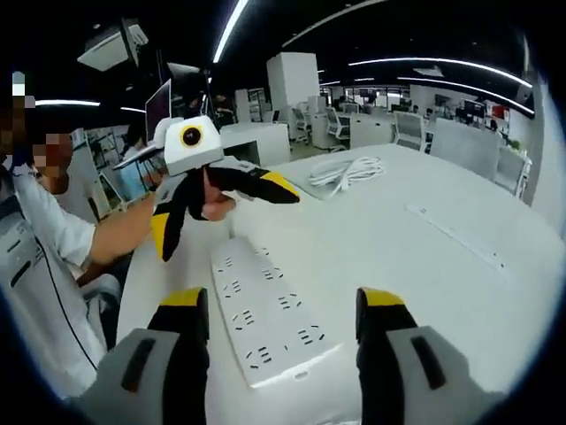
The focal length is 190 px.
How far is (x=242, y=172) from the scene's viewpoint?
207 millimetres

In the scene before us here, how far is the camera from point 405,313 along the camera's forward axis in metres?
0.066

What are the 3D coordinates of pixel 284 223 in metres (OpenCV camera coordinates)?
(0.004, 0.022, 0.349)

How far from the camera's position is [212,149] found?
0.216m

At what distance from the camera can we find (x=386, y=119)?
2.319 metres

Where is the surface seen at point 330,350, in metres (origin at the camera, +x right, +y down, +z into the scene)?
(0.044, 0.124, 0.130)

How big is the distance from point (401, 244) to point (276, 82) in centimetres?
509.0

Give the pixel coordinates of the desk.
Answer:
(442,292)

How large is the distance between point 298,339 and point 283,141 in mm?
2145

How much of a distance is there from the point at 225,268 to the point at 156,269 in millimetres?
155

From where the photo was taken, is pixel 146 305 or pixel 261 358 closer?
pixel 261 358

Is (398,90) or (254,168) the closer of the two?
(254,168)

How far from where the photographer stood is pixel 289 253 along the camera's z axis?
0.278 metres

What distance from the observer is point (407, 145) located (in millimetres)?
1887

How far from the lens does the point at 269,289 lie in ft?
0.628

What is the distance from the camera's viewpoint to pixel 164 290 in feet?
0.744

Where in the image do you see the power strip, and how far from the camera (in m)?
(264, 313), 0.171 m

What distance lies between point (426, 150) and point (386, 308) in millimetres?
2539
